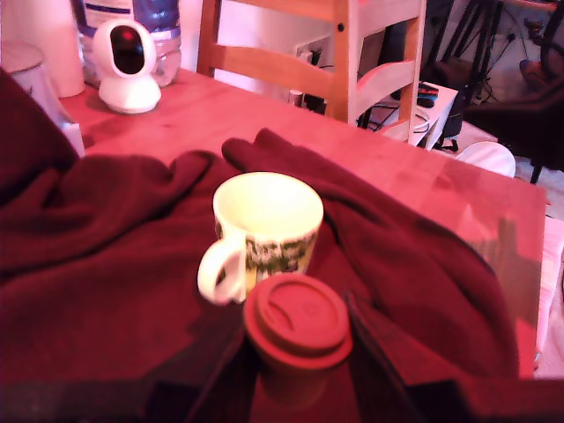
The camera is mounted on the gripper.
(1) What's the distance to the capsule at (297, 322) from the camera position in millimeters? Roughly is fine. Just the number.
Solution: 98
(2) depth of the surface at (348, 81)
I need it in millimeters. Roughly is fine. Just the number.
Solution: 664
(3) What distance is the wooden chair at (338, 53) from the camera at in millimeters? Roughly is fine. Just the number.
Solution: 654
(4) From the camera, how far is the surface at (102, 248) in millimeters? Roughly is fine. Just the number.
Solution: 337
